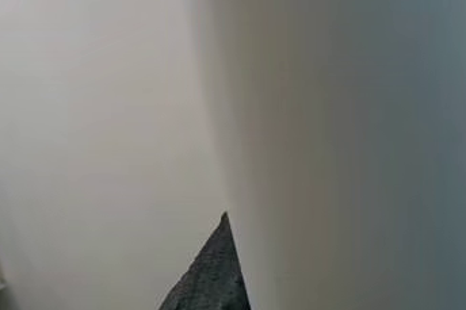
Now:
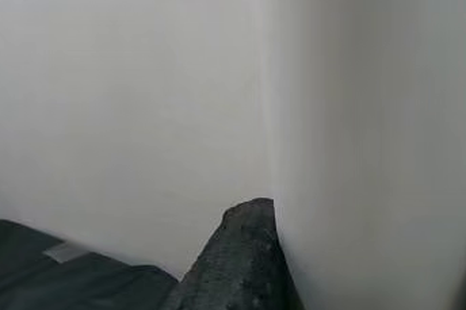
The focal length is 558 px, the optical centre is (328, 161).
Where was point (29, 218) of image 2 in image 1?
out of view
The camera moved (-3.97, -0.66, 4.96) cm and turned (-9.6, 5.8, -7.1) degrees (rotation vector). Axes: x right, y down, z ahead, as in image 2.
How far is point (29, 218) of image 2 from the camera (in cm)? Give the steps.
Match in image 1: out of view, so can't triangulate
Depth by eye ≈ 79.8 cm
